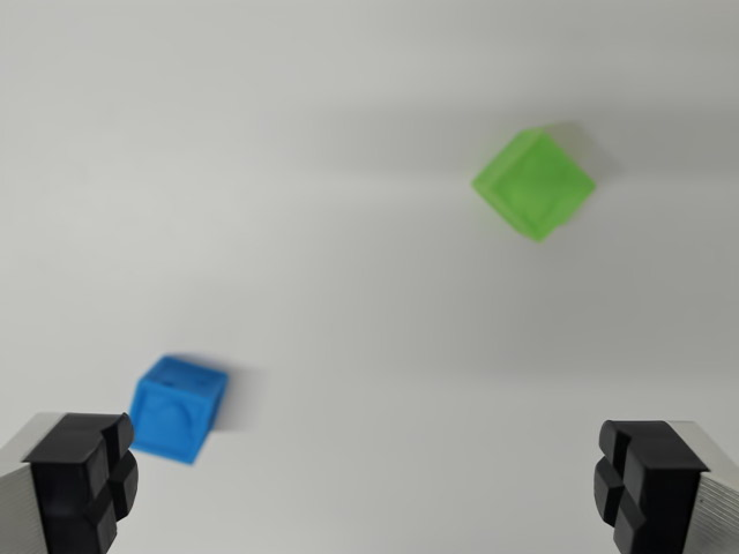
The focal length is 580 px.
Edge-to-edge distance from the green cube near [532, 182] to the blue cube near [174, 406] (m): 0.239
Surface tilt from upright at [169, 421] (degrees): 88
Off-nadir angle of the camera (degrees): 11
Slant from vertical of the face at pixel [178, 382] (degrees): 1
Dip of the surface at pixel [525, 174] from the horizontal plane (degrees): 5
